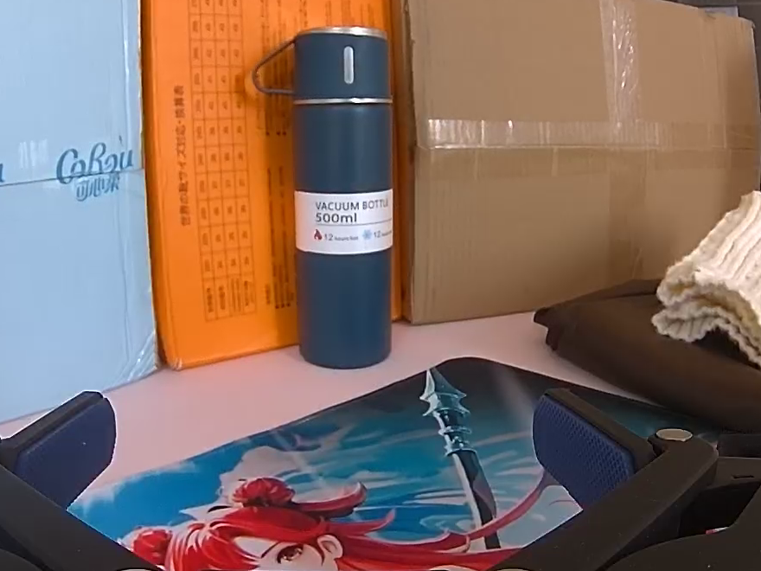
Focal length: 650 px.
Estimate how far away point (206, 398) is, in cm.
38.6
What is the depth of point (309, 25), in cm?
46.1
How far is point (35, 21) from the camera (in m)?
0.333
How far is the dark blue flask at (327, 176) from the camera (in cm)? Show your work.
Physical span ≈ 22.6 cm
Endpoints: (319, 29), (339, 368)
Span in the image = √((339 − 319)² + (368 − 29)²) = 340 px
Distance = focal length × physical span ÷ span in the image = 650 × 22.6 ÷ 340 = 43.2 cm
